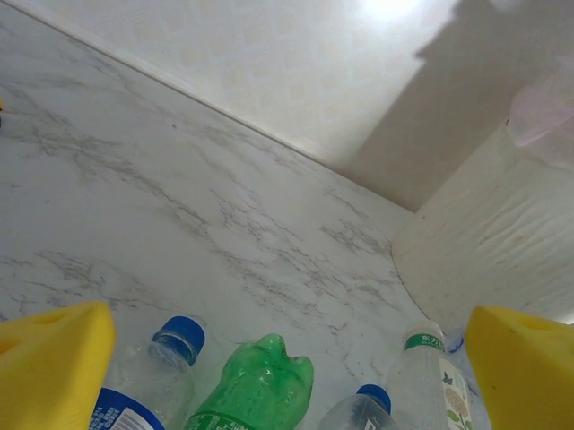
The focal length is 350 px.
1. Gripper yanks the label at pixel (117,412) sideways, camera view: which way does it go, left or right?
Right
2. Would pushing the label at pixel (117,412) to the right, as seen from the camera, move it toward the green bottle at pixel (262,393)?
Yes
